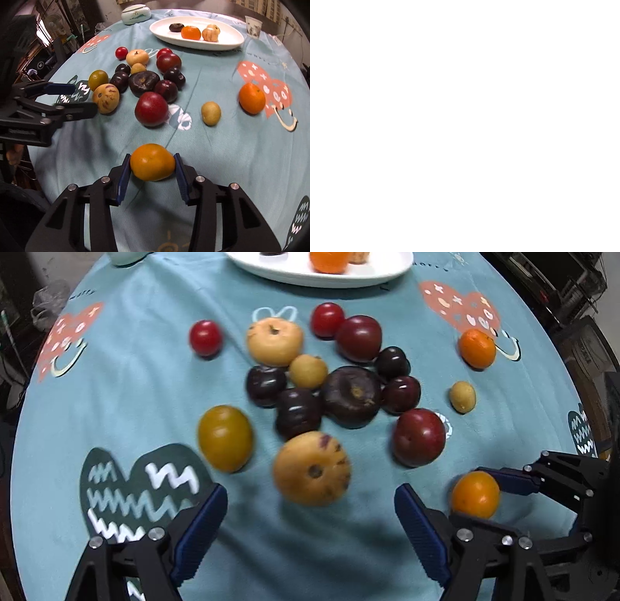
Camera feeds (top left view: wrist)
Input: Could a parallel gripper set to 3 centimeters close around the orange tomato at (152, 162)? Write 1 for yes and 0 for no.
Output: 0
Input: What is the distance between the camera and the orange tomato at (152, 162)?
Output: Its depth is about 9.6 centimeters.
